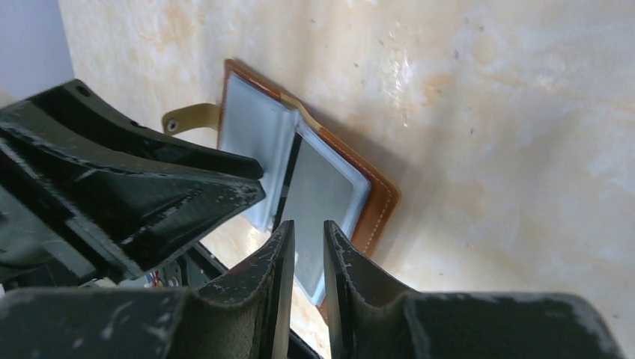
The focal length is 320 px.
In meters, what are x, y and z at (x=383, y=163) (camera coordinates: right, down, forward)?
(0.033, -0.009, 0.162)

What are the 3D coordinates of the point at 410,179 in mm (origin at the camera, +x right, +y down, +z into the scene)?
(44, -1, 153)

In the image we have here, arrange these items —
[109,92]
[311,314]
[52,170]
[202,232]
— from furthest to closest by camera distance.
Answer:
[109,92] → [311,314] → [202,232] → [52,170]

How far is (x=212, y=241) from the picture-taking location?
0.33 meters

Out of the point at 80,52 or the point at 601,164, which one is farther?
the point at 80,52

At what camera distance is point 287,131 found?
18.6 centimetres

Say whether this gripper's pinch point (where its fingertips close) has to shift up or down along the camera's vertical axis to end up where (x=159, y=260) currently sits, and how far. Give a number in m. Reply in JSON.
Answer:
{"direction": "down", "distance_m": 0.024}

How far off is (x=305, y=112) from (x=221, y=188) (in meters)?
0.06

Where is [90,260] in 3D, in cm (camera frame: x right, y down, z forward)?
(-11.6, 4.0, 16.4)

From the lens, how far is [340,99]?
169 mm

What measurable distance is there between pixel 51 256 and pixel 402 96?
20.0 cm

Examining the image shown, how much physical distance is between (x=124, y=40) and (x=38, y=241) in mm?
268

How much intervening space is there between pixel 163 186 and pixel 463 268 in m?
0.15

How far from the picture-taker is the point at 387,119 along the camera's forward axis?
0.15m

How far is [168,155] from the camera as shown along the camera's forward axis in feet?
0.64

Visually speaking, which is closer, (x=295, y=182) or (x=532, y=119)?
(x=532, y=119)

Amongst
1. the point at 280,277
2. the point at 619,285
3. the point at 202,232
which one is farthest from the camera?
the point at 202,232

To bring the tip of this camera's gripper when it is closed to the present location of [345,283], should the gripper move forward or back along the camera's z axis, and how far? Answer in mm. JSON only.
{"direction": "back", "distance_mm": 70}

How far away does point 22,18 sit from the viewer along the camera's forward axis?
482mm

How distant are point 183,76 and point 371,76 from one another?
0.19 metres

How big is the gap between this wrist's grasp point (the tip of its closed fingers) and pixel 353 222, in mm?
24

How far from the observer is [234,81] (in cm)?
21.0

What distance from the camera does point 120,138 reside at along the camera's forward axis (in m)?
0.19

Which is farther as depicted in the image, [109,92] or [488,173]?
[109,92]

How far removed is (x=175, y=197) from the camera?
17.6cm

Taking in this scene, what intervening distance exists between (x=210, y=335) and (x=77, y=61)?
23.52 inches

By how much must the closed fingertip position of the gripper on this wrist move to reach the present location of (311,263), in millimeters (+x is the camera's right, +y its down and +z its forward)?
(1, 28, 41)
